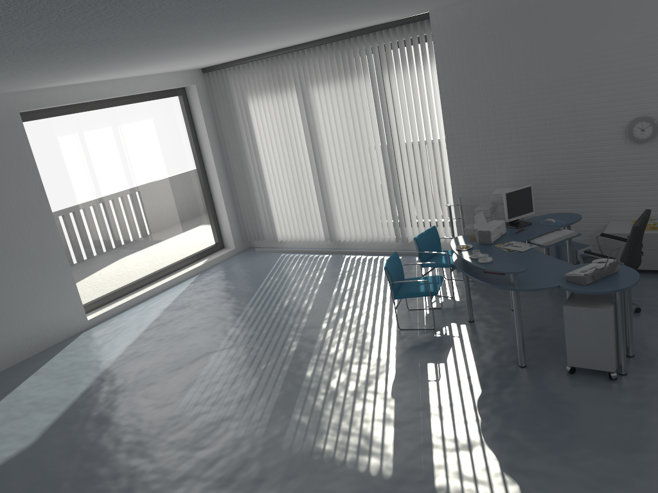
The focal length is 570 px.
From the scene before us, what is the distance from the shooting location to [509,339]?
5383 mm

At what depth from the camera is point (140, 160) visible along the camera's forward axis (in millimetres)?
8919

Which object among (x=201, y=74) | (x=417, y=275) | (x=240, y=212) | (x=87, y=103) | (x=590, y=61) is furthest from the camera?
(x=240, y=212)

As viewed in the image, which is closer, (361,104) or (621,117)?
(621,117)

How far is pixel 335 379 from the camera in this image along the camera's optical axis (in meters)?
5.27

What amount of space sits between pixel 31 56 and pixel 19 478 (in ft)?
11.1

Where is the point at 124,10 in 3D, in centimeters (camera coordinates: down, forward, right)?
(-132, 318, -114)

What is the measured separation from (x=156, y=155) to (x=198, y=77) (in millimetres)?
1492

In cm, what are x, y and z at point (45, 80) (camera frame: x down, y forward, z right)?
(-185, 635, -315)

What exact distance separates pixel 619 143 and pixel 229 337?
4.92 meters

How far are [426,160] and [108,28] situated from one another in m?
5.03

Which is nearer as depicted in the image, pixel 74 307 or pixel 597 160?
pixel 597 160

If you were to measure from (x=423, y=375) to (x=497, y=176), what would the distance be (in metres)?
3.26

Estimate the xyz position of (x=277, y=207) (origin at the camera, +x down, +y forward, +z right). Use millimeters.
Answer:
(-665, 9594, -871)

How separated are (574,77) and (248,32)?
3.63 meters

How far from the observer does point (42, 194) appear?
7.34 meters

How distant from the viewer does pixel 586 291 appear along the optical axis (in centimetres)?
431

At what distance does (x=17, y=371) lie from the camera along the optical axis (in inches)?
270

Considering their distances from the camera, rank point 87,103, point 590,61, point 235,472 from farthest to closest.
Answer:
point 87,103 → point 590,61 → point 235,472

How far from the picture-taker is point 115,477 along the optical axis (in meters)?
4.44

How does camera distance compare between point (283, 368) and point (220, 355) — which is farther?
point (220, 355)

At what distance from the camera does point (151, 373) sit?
6.12 meters

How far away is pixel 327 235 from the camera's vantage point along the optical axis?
9.24 meters
